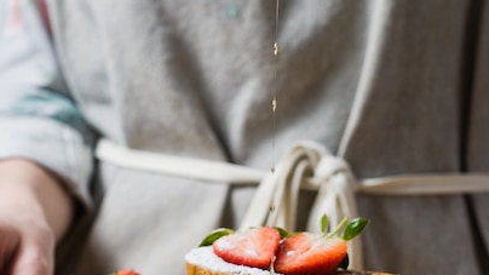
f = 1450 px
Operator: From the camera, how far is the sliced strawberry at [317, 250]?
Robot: It's about 28.8 inches away.
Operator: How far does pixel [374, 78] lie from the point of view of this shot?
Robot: Around 40.1 inches.
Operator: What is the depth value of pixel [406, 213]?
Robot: 40.7 inches, roughly.
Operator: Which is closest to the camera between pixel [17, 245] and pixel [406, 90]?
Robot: Pixel [17, 245], I think.
